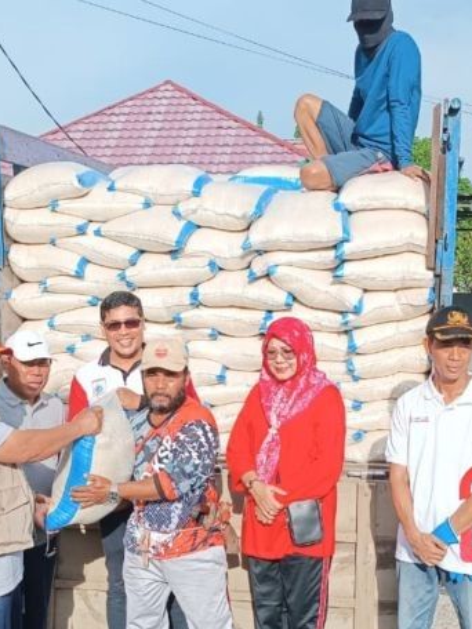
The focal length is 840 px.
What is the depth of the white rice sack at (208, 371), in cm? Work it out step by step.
Edge pixels: (189, 371), (228, 371)
Real span ≈ 16.9 cm
Span in pixels = 228 - 189 = 39 px
Depth = focal length · real span / span in pixels = 840 · 16.9 / 39 = 364.0 cm
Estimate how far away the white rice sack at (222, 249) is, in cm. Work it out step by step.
Edge pixels: (183, 247), (255, 254)
Real span ≈ 31.9 cm
Span in pixels = √((255 - 183)² + (254 - 247)²) = 72 px
Depth = focal length · real span / span in pixels = 840 · 31.9 / 72 = 372.2 cm
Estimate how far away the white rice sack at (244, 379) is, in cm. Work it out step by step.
Edge pixels: (225, 380), (258, 380)
Real span ≈ 14.2 cm
Span in pixels = 258 - 225 = 33 px
Depth = focal length · real span / span in pixels = 840 · 14.2 / 33 = 361.5 cm
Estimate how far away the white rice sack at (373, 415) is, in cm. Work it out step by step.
Edge pixels: (345, 415), (391, 413)
Real span ≈ 19.1 cm
Span in pixels = √((391 - 345)² + (415 - 413)²) = 46 px
Depth = focal length · real span / span in pixels = 840 · 19.1 / 46 = 348.8 cm
